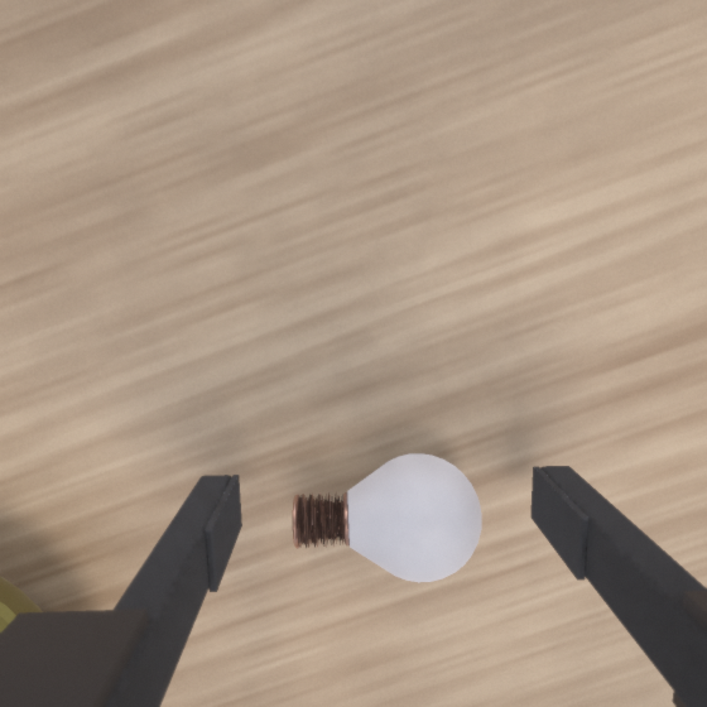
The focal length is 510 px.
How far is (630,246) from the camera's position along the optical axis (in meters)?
0.139

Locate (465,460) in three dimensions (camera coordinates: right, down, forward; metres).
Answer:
(0.032, 0.031, 0.147)

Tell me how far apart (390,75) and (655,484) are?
5.40 inches

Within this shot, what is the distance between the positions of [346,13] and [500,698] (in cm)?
20.3

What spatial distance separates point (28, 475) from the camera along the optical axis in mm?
145

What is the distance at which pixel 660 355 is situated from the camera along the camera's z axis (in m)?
0.143

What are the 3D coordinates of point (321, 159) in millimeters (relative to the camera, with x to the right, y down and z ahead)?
(-9, -51, 134)

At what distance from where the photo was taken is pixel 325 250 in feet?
0.451

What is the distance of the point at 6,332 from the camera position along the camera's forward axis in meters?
0.139

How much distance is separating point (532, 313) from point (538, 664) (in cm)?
10.9

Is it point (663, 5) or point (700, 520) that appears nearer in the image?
point (663, 5)

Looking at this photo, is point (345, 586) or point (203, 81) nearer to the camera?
point (203, 81)

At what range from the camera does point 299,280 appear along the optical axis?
0.455 feet

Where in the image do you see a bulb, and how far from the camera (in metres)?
(399,518), 0.118 metres

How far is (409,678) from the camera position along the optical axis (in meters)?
0.157

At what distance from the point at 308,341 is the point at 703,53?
0.128m

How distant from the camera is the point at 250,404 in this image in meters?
0.143
